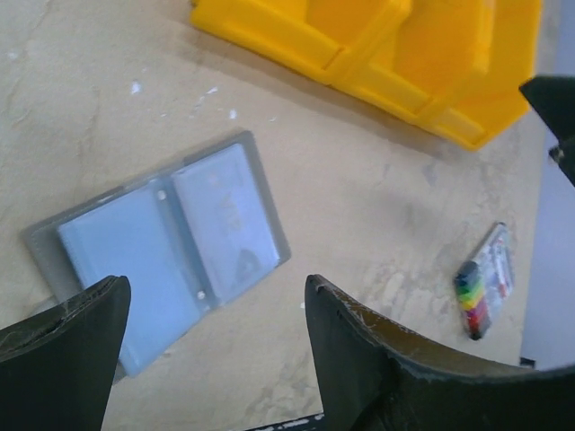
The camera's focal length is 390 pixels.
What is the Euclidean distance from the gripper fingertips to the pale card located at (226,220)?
Approx. 11.2 centimeters.
